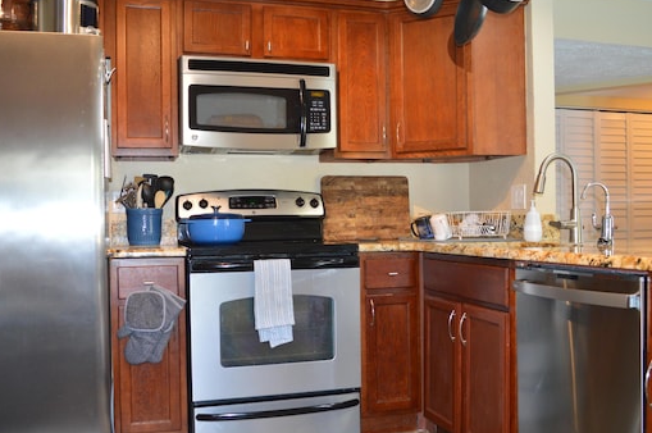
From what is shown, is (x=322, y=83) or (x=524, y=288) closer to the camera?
(x=524, y=288)

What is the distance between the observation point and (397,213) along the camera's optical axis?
3577 mm

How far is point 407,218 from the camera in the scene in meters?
3.60

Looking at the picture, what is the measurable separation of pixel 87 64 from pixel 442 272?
1.71 metres

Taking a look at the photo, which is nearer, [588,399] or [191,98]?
[588,399]

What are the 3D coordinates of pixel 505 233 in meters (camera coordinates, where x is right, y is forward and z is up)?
(0.95, 3.42, -0.09)

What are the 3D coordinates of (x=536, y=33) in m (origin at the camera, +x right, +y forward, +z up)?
(1.07, 3.29, 0.93)

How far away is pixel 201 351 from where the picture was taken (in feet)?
9.06

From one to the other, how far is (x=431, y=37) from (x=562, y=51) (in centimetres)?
173

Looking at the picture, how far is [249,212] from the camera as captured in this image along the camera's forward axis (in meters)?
3.37

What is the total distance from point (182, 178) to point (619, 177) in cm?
469

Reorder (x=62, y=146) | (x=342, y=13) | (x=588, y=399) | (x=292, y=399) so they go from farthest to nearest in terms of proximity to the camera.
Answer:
(x=342, y=13) → (x=292, y=399) → (x=62, y=146) → (x=588, y=399)

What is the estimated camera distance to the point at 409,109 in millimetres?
3445

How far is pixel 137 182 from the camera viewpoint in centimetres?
322

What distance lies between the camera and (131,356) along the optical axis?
2.67 metres

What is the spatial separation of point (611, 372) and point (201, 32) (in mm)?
2423

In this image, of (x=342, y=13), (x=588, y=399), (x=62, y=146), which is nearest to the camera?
(x=588, y=399)

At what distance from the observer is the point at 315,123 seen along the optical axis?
3291 mm

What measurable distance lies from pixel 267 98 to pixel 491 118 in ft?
3.76

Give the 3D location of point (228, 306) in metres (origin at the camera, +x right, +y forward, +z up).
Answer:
(-0.43, 2.82, -0.40)

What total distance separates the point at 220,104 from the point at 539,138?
5.32ft

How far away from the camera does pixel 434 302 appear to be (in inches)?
116
